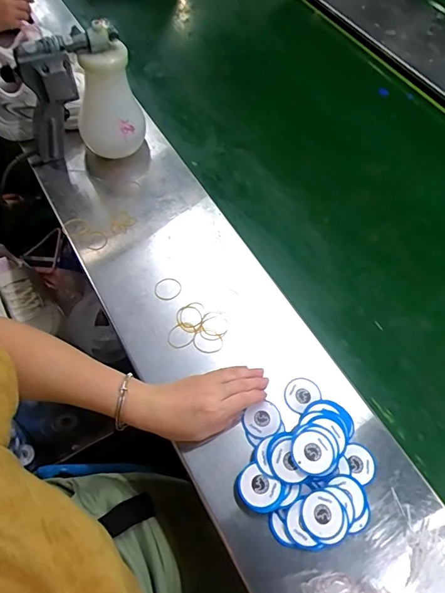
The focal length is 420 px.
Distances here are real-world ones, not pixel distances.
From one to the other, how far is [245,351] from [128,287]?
0.19m

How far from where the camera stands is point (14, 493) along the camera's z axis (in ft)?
0.93

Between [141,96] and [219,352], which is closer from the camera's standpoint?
[219,352]

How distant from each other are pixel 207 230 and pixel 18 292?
0.43 metres

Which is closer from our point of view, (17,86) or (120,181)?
(17,86)

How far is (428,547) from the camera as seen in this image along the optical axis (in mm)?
448

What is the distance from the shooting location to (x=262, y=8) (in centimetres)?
104.0

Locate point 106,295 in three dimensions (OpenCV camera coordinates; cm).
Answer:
(-16.4, -0.1, 59.0)

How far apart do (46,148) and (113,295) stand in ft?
0.89

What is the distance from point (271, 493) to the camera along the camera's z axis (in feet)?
1.49

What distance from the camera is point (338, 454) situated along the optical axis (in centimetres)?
46.9

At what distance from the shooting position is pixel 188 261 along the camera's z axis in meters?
0.62

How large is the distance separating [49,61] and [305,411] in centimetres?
55.5

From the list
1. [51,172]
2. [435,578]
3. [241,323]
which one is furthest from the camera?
[51,172]

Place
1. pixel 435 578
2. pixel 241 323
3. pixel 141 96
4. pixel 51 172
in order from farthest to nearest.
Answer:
pixel 141 96
pixel 51 172
pixel 241 323
pixel 435 578

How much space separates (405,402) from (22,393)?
0.47 meters

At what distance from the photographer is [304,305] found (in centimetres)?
63.1

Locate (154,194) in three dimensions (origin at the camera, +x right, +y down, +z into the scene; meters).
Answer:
(-0.111, -0.167, 0.677)

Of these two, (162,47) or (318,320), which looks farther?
(162,47)

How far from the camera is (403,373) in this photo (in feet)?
1.89

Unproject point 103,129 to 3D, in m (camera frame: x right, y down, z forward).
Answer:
(-0.197, -0.276, 0.687)

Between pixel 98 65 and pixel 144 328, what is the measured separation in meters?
0.36

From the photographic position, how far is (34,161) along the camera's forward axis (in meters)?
0.68
